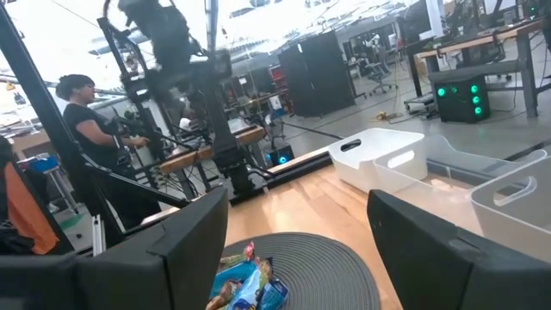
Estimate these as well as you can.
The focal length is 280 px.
fingertips—the bars at (245,288) distance?
(A) 61.0 centimetres (B) 29.3 centimetres (C) 127.3 centimetres (D) 14.0 centimetres
(B)
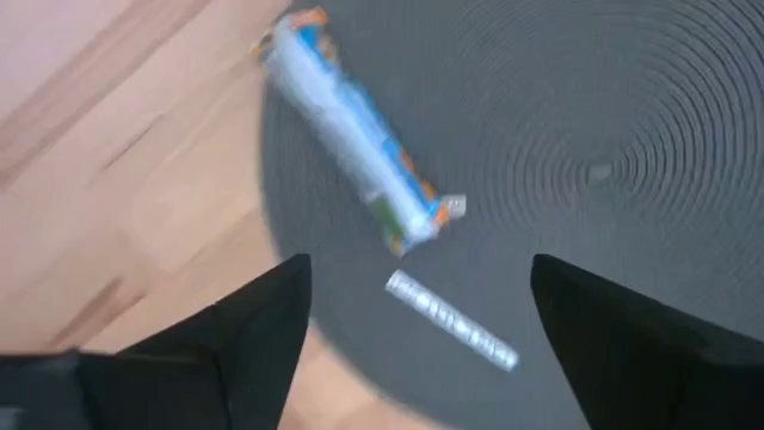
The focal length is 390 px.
fingertips—the thin white strip distance?
(A) 38.0 centimetres (B) 62.5 centimetres (C) 14.0 centimetres (D) 23.0 centimetres
(C)
